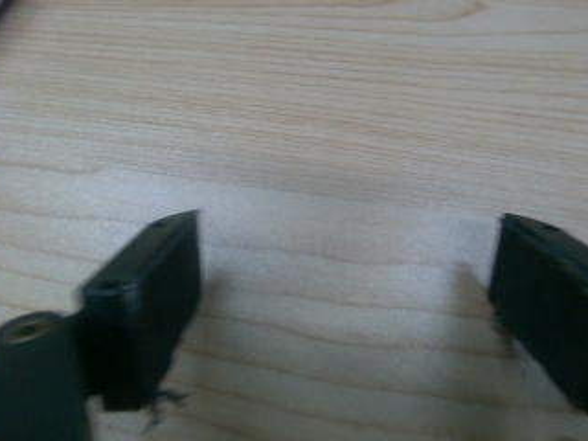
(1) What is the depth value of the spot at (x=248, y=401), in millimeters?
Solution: ~92 mm.
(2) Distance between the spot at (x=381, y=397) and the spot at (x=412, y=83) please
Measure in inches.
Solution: ~3.9 in.
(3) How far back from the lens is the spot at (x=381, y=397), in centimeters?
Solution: ~9.1 cm.
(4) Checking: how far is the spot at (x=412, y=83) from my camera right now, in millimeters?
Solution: ~135 mm.
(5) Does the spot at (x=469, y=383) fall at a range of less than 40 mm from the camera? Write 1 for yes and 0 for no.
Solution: 0
